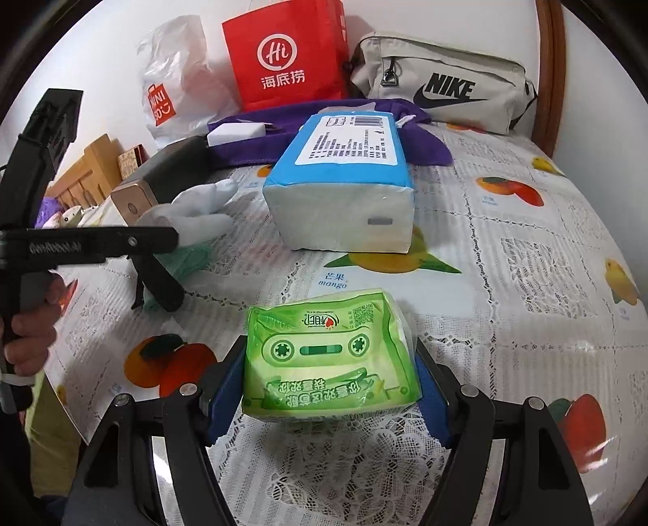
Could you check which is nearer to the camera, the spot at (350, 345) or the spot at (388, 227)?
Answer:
It looks like the spot at (350, 345) is nearer.
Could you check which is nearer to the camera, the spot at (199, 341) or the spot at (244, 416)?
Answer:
It looks like the spot at (244, 416) is nearer.
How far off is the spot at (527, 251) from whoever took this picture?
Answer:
The spot at (527, 251) sits about 152 millimeters away.
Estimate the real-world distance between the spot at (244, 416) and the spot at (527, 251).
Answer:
Around 224 millimeters.
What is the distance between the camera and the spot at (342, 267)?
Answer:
The camera is 160 millimeters from the spot at (342, 267).
